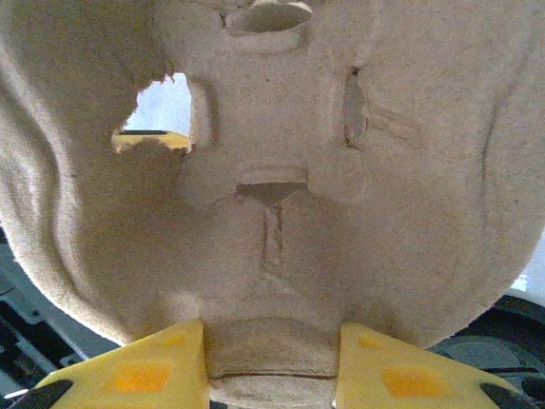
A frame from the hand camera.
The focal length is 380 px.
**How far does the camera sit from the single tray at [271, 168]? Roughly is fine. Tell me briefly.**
99 mm or so.

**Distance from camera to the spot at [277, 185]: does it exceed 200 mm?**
no

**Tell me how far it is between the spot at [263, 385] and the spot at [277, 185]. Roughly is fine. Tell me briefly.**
Roughly 49 mm in a straight line.

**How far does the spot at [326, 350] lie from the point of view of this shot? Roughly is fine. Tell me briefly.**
Roughly 82 mm from the viewpoint.

